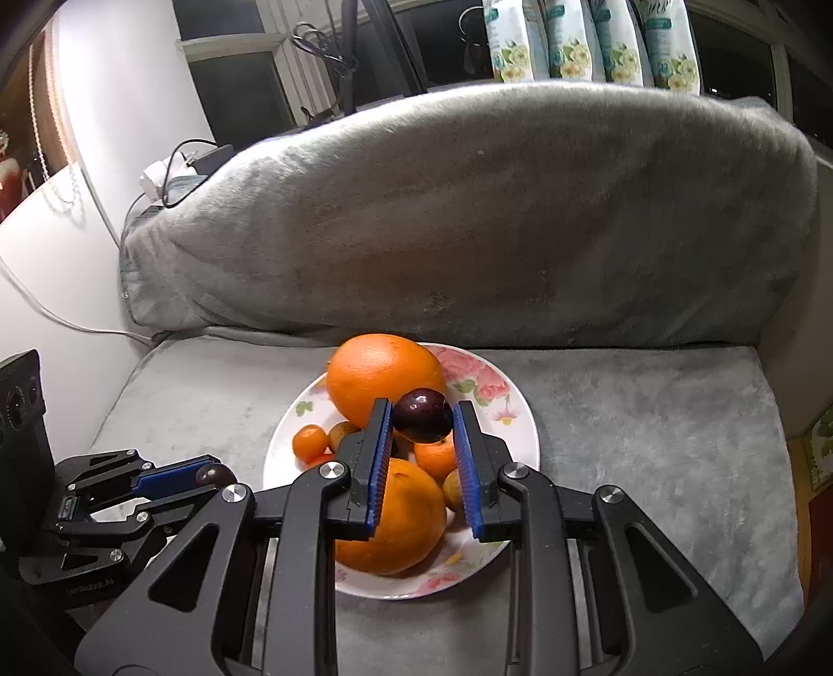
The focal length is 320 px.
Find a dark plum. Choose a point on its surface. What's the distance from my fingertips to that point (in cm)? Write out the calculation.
Where the fingertips would meet: pixel (421, 416), depth ~ 12.9 cm
Dark plum: pixel (423, 418), depth ~ 11.8 cm
Forward = object depth - fingertip depth = 11.8 - 12.9 = -1.1 cm
Right of the fingertips ~ 0.1 cm
Down from the fingertips ~ -0.2 cm
Distance = sqrt(forward**2 + right**2 + down**2) = sqrt((-1.1)**2 + 0.1**2 + (-0.2)**2) = 1.1 cm
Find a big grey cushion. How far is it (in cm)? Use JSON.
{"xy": [683, 428], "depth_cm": 15.5}
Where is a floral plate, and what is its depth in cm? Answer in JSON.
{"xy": [504, 414], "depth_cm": 18.8}
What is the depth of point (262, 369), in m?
0.317
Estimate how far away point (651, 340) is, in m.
0.204
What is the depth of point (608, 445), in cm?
17.1
